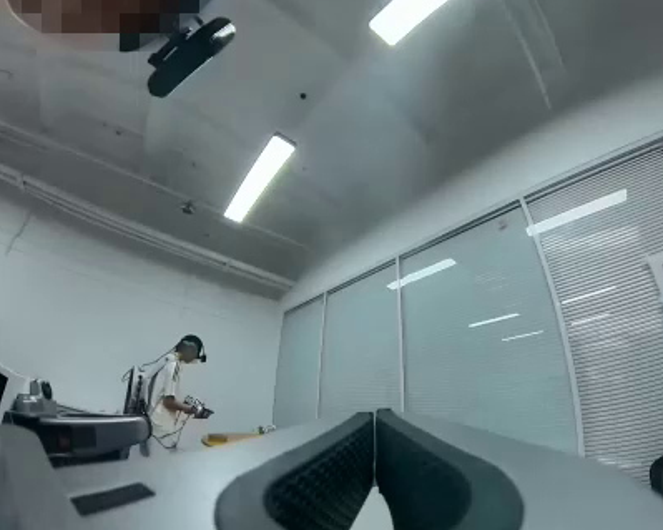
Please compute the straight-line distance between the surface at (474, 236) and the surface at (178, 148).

Estimated: 3.56 m.

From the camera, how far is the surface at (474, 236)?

1.63 m, roughly.

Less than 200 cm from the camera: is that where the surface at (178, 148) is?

no

